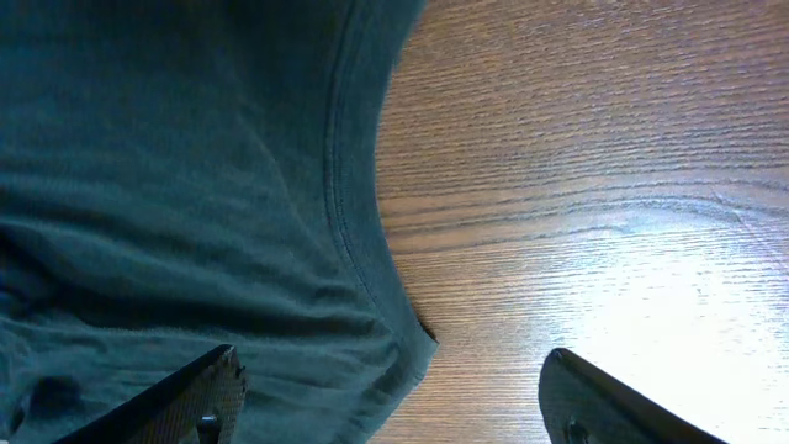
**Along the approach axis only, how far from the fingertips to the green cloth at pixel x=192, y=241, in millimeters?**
112 mm.

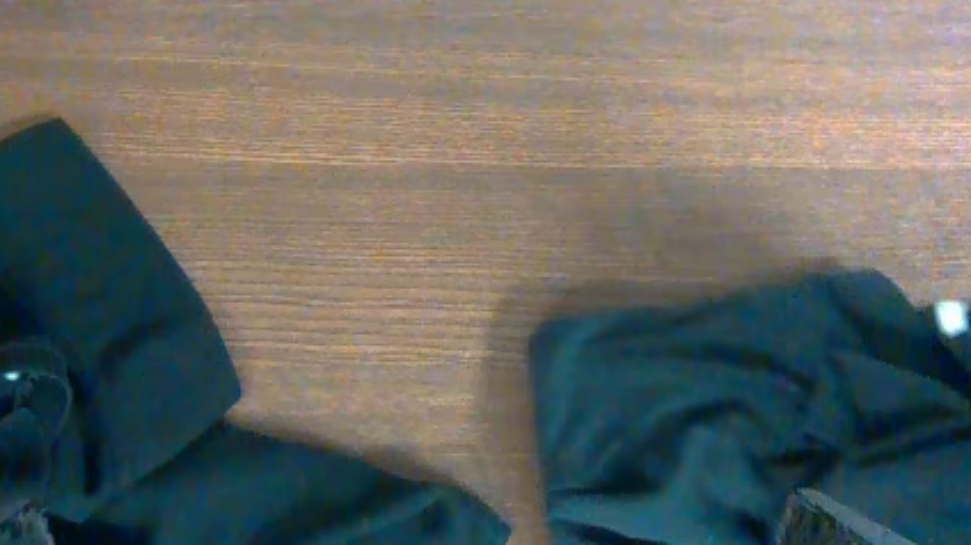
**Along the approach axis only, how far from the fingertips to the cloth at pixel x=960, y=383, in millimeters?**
202 mm.

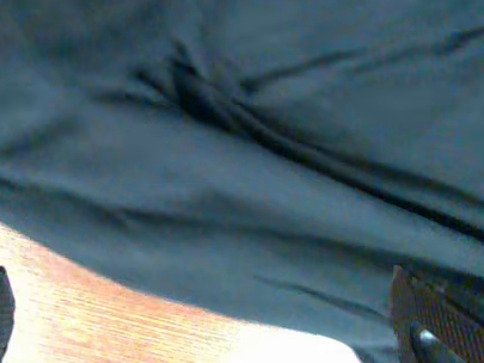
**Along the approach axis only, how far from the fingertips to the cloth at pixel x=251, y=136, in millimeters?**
138 mm.

